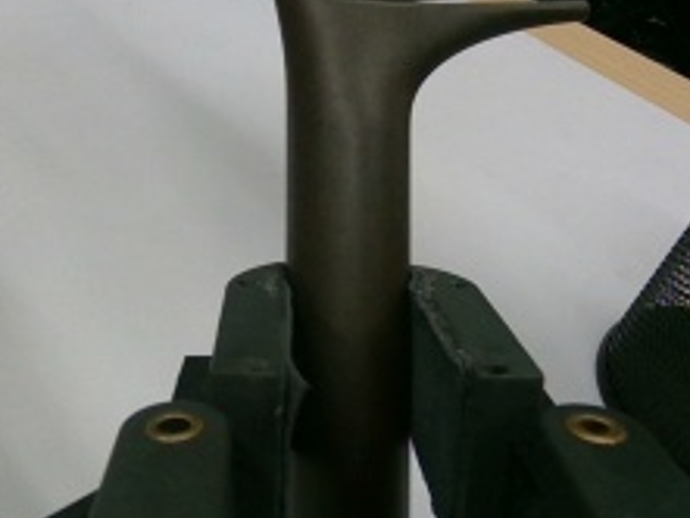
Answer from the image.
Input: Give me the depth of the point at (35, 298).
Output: approx. 9.0 in
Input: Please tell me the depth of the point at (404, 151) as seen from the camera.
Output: approx. 3.3 in
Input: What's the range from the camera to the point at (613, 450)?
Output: approx. 2.5 in
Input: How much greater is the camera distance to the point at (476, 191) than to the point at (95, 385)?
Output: approx. 4.2 in
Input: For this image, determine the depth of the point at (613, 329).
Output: approx. 9.9 in
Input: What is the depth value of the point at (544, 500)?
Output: approx. 2.5 in
